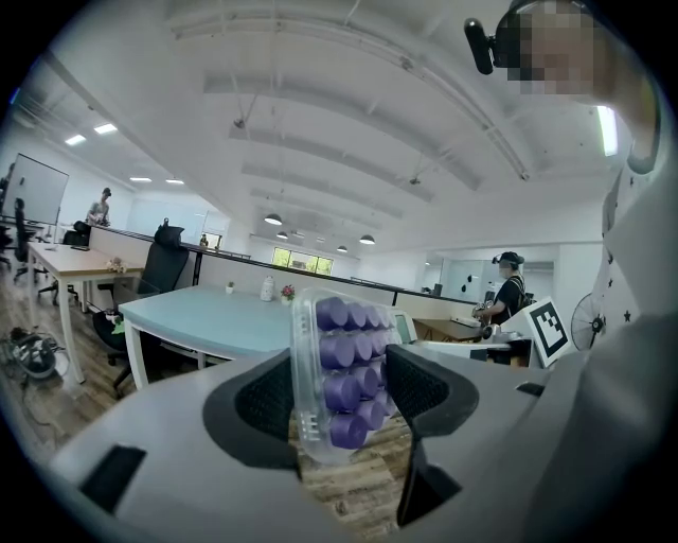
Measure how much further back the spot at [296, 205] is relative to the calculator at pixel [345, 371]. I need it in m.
Looks like 5.25 m.

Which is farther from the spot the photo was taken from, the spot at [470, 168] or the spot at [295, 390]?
I think the spot at [470, 168].

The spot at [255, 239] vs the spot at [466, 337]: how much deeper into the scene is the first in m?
4.90 m.

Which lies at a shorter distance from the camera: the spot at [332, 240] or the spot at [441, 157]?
Should be the spot at [441, 157].

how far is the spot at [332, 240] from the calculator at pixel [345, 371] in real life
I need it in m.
7.04 m or so.

